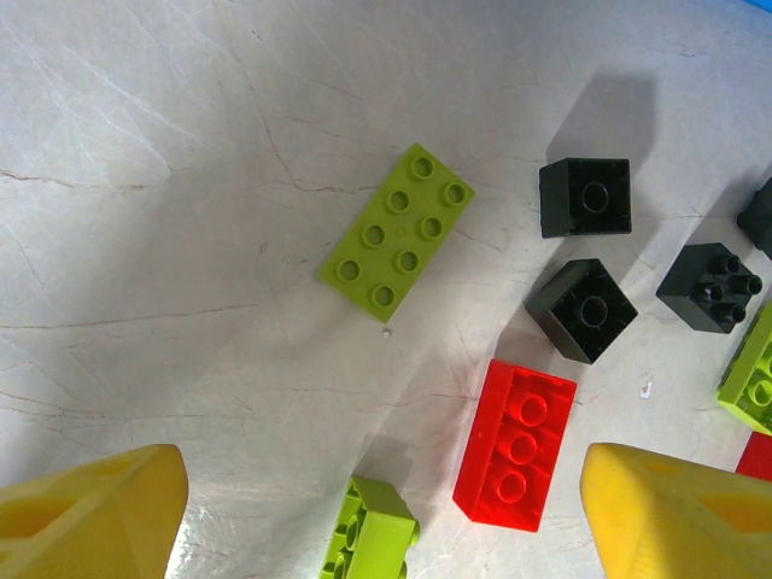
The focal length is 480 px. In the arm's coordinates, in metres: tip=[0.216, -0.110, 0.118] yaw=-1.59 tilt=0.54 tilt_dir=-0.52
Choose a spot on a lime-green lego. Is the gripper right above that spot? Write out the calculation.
Lime-green lego: at (384, 252)
Going straight down, the gripper lands at: (310, 382)
Gap right in the image ≈ 0.025 m
Gap up in the image ≈ 0.050 m
Image right, in the arm's axes = (cos(yaw), sin(yaw)) = (cos(-1.59), sin(-1.59)) = (-0.019, -1.000)
Image up, in the arm's axes = (-sin(yaw), cos(yaw)) = (1.000, -0.019)
Move = gap right × image right + gap up × image up = 0.025 × (-0.019, -1.000) + 0.050 × (1.000, -0.019) = (0.050, -0.026) m
New position = tip + move = (0.216, -0.110) + (0.050, -0.026) = (0.266, -0.136) m
Length of the move = √(0.050² + (-0.026)²) = 0.056 m
Lined up (within 0.02 m)? 0.056 ≥ 0.02, so no
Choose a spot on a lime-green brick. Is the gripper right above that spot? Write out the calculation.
Lime-green brick: at (746, 389)
Going straight down, the gripper lands at: (310, 382)
Gap right in the image ≈ 0.216 m
Gap up in the image ≈ -0.014 m
Image right, in the arm's axes = (cos(yaw), sin(yaw)) = (cos(-1.59), sin(-1.59)) = (-0.019, -1.000)
Image up, in the arm's axes = (-sin(yaw), cos(yaw)) = (1.000, -0.019)
Move = gap right × image right + gap up × image up = 0.216 × (-0.019, -1.000) + (-0.014) × (1.000, -0.019) = (-0.018, -0.216) m
New position = tip + move = (0.216, -0.110) + (-0.018, -0.216) = (0.198, -0.326) m
Length of the move = √((-0.018)² + (-0.216)²) = 0.217 m
Lined up (within 0.02 m)? 0.217 ≥ 0.02, so no
